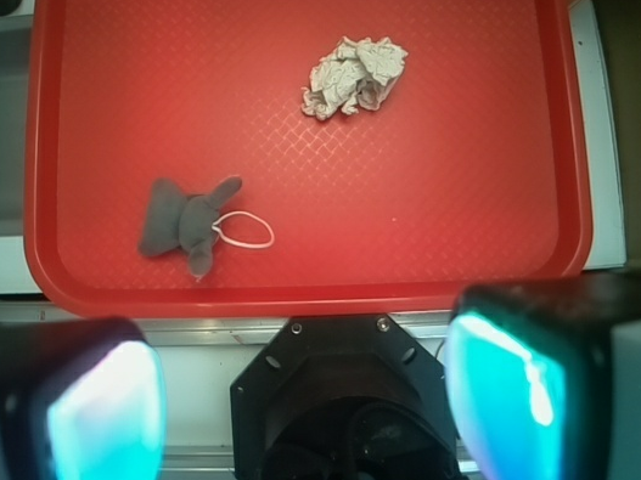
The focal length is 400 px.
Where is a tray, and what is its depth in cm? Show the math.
Location: (158, 51)
Endpoints: (27, 121), (579, 109)
Span in the image = √((579 - 27)² + (121 - 109)²) = 552 px
True span ≈ 41.2 cm
Distance = focal length · true span / span in the image = 400 · 41.2 / 552 = 29.9 cm
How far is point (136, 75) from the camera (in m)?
0.302
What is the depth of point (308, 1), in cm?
30.9
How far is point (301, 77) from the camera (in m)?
0.304
